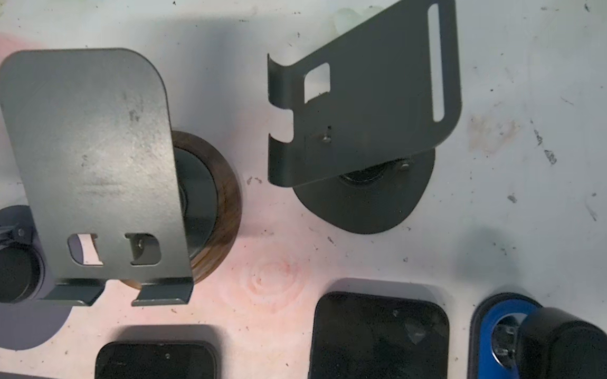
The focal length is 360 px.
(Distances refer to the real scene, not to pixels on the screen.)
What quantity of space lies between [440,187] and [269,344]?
0.432 feet

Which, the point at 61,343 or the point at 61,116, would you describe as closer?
the point at 61,116

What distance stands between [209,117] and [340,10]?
0.108 meters

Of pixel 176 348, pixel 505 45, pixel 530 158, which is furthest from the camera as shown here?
pixel 505 45

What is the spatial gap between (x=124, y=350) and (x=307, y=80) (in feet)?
0.561

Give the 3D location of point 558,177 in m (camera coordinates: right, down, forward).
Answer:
(0.146, -0.005, 0.211)

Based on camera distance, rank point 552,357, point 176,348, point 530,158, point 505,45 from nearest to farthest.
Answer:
point 552,357 → point 176,348 → point 530,158 → point 505,45

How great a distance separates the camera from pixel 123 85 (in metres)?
0.146

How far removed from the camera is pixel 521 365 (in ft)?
0.487

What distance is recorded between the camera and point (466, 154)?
218 mm

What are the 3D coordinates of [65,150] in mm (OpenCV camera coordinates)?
(-100, -14, 152)

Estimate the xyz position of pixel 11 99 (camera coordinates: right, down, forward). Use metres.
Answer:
(-0.117, -0.033, 0.147)

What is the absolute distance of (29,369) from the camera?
0.203 meters

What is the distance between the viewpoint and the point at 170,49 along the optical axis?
0.253 meters

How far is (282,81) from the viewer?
182 mm

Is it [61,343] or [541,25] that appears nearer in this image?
[61,343]

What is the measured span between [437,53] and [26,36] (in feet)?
0.916

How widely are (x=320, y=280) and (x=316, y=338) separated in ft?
0.102

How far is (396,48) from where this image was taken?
0.147 metres

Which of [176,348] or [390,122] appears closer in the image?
[390,122]

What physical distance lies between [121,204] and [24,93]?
53mm

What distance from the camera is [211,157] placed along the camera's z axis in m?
0.222

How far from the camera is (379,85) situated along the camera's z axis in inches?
5.89
